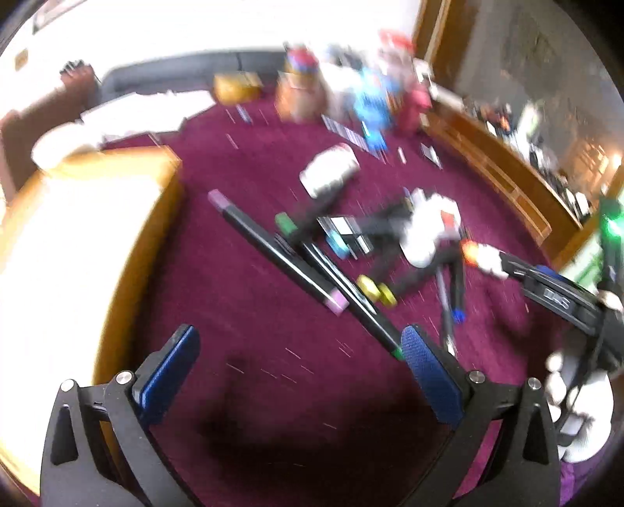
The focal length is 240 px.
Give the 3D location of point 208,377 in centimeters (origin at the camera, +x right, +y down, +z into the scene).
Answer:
(-5.7, 7.5, 12.9)

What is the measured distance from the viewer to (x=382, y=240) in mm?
214

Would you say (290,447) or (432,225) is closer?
(290,447)

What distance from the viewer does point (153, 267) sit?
16.7cm

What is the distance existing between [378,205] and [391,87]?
11.43 inches

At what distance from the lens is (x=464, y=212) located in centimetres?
31.5

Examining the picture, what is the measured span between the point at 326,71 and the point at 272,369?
0.493 m

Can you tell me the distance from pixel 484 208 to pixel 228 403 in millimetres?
450

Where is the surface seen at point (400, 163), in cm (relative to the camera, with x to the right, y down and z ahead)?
(17.2, -16.1, 36.6)

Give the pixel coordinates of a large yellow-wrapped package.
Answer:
(78, 242)

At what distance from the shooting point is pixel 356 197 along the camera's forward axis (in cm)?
27.3

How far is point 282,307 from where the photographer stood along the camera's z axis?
171mm

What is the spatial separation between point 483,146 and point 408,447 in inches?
45.10

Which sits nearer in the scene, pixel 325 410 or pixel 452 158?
pixel 325 410

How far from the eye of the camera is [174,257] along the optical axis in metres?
0.179

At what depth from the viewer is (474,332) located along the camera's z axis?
18.0 cm

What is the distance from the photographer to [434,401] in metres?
0.068

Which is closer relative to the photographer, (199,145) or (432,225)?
(432,225)
